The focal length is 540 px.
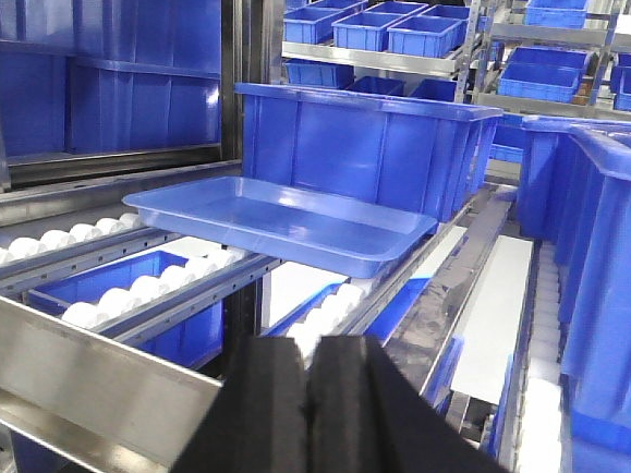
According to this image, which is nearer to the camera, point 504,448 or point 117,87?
point 504,448

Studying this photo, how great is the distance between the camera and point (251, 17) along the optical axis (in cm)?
92.0

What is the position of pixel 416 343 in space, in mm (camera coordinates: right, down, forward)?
(78, 82, 419)

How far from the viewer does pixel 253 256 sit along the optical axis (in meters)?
0.619

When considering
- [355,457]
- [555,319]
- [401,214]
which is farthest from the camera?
[401,214]

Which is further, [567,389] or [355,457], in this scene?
[567,389]

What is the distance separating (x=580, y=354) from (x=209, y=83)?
787 millimetres

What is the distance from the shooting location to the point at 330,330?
43.7 cm

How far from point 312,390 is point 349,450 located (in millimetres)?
15

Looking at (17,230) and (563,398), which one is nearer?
(563,398)

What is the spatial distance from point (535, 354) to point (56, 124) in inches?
28.87

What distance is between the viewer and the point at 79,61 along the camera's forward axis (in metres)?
0.822

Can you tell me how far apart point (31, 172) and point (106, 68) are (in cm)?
22.3

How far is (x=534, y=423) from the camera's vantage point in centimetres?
36.0

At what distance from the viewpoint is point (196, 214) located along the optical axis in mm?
715

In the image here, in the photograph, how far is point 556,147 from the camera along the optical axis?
28.97 inches

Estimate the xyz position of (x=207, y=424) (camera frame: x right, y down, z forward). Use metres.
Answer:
(-0.017, 0.029, 0.084)

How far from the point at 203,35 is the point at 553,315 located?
2.382 feet

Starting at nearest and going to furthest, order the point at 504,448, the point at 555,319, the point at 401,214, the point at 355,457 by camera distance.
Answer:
the point at 355,457 → the point at 504,448 → the point at 555,319 → the point at 401,214

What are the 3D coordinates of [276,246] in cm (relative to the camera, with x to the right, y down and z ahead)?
(-4.2, 1.1, 57.2)

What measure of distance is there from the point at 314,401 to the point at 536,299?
576mm

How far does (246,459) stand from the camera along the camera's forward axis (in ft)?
0.246

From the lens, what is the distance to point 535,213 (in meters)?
0.795
